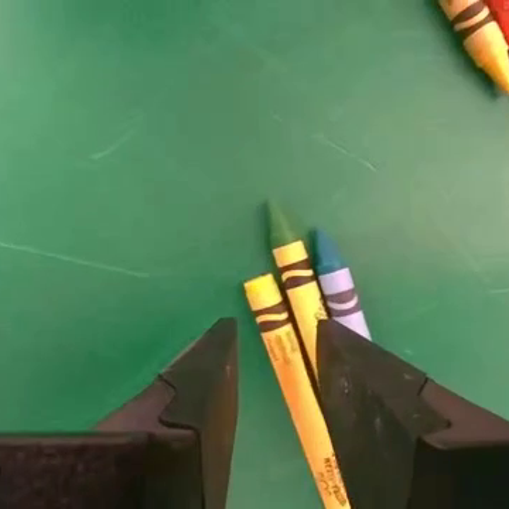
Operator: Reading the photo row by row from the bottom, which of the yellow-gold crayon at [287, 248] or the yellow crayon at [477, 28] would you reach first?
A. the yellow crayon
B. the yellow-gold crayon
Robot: B
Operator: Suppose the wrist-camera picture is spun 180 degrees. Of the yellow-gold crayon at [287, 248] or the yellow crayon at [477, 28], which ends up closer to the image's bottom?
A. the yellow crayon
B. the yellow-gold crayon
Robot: A
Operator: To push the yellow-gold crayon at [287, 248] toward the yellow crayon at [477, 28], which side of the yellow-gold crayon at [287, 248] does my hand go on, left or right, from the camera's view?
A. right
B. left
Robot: B
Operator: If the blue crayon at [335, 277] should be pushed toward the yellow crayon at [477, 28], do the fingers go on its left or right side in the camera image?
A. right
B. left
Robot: B
